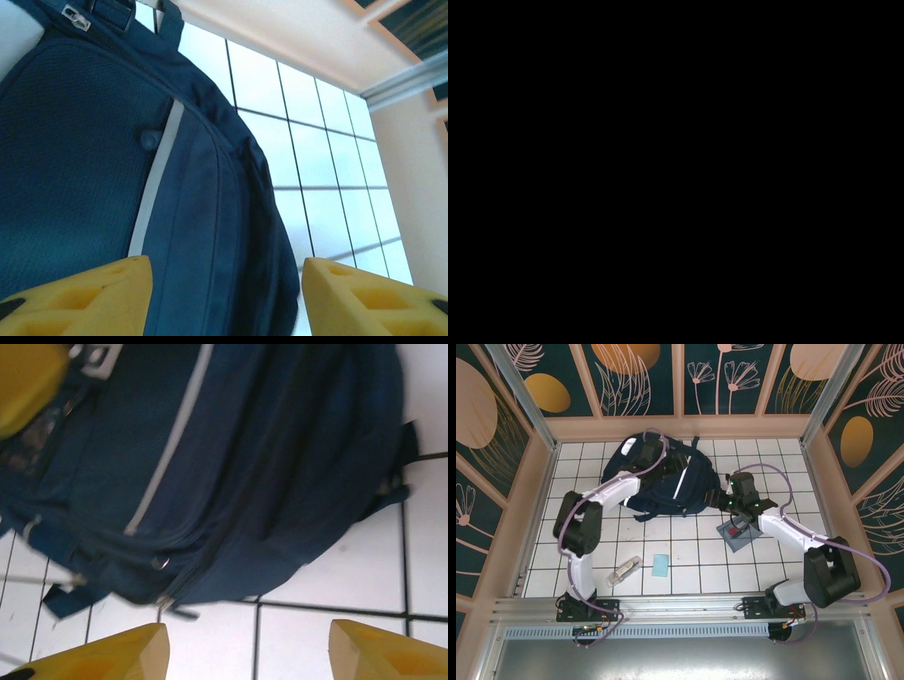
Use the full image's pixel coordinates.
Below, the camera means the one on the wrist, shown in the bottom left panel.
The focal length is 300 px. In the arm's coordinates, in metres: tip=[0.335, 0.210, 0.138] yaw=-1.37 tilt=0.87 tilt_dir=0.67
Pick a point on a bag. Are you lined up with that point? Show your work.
Bag: pixel (264, 457)
Where the gripper would land if lowered vertically: (336, 625)
Error right in the picture ≈ -0.016 m
Error up in the picture ≈ 0.095 m
Picture right, in the arm's axes = (cos(yaw), sin(yaw)) = (cos(-1.37), sin(-1.37)) = (0.199, -0.980)
Picture up, in the arm's axes = (-sin(yaw), cos(yaw)) = (0.980, 0.199)
Move = error right × picture right + error up × picture up = -0.016 × (0.199, -0.980) + 0.095 × (0.980, 0.199) = (0.090, 0.035) m
Goal = tip + move = (0.335, 0.210) + (0.090, 0.035) = (0.425, 0.245) m
Distance to move = √(0.090² + 0.035²) = 0.097 m
Lined up (within 0.02 m)? 0.097 ≥ 0.02, so no
